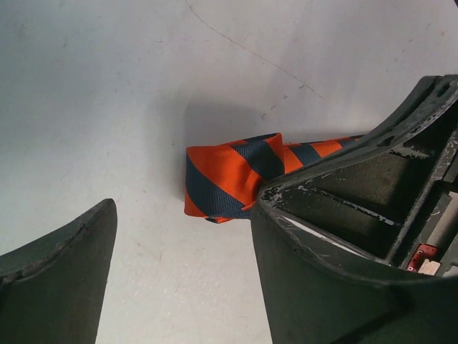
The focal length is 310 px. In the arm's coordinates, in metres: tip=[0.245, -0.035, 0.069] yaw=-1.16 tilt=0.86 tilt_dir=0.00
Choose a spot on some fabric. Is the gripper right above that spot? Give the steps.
Fabric: at (231, 168)
Spot straight below the gripper: (141, 189)
Offset right in the picture ≈ 0.044 m
Offset up in the picture ≈ 0.016 m
Picture right, in the arm's axes = (cos(yaw), sin(yaw)) = (cos(-1.16), sin(-1.16)) = (0.399, -0.917)
Picture up, in the arm's axes = (-sin(yaw), cos(yaw)) = (0.917, 0.399)
Move = offset right × picture right + offset up × picture up = 0.044 × (0.399, -0.917) + 0.016 × (0.917, 0.399) = (0.032, -0.034) m
Target = tip + move = (0.245, -0.035) + (0.032, -0.034) = (0.277, -0.069) m
Distance to move = √(0.032² + (-0.034)²) = 0.047 m
Lined up (within 0.02 m)? 0.047 ≥ 0.02, so no
